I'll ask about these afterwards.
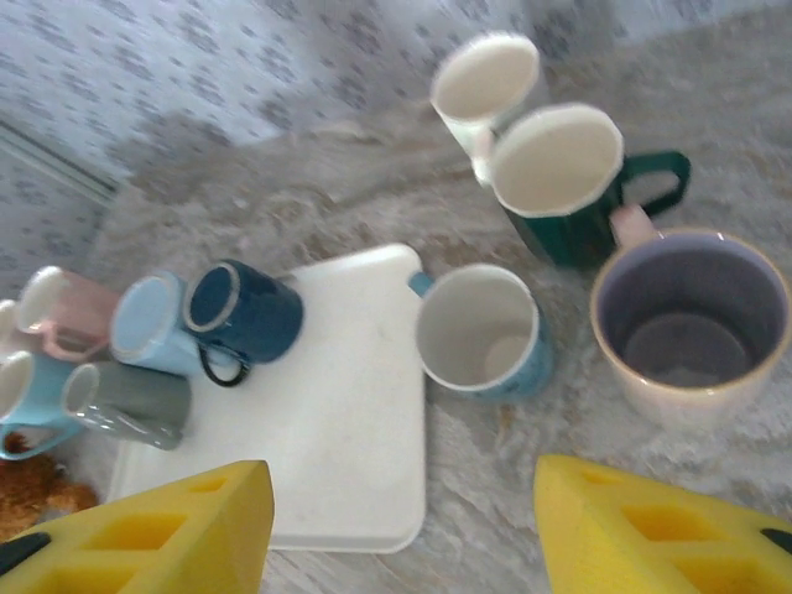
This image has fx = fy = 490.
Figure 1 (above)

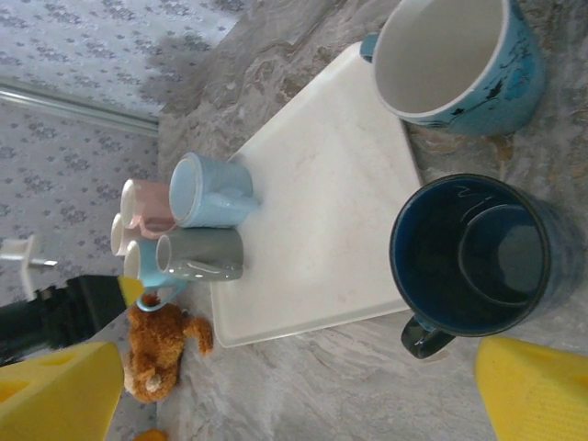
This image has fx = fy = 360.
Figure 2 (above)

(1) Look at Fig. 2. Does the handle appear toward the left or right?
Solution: Right
